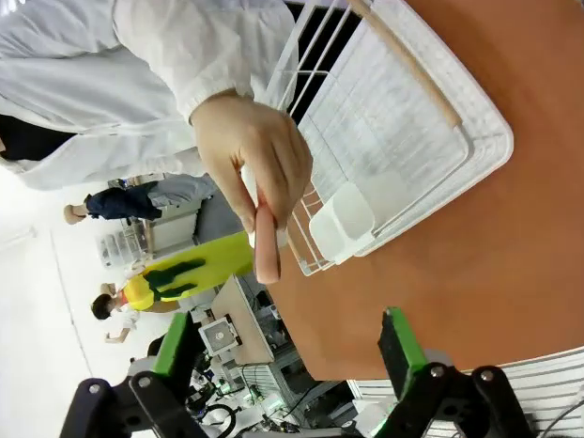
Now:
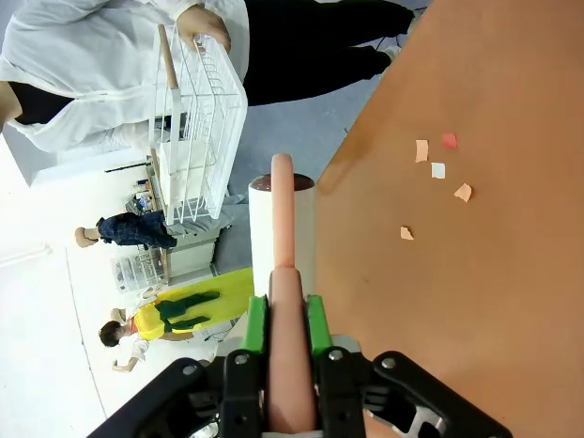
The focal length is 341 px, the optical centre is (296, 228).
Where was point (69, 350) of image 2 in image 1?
[61, 330]
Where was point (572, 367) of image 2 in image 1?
[501, 279]
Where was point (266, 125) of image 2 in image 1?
hidden
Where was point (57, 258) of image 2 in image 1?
[43, 240]
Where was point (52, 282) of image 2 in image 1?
[39, 264]
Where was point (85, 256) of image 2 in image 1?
[70, 236]
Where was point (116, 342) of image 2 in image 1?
[108, 314]
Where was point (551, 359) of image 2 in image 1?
[484, 273]
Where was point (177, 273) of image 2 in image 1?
[161, 247]
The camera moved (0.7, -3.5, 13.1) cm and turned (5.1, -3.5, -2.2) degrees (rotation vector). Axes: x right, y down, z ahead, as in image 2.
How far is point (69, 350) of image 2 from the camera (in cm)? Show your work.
Same point in image 1: (61, 330)
Lens distortion: too large to triangulate
Estimated depth ≈ 416.0 cm
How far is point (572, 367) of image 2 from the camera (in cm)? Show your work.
Same point in image 1: (501, 279)
Lens distortion: too large to triangulate
Estimated depth ≈ 26.7 cm
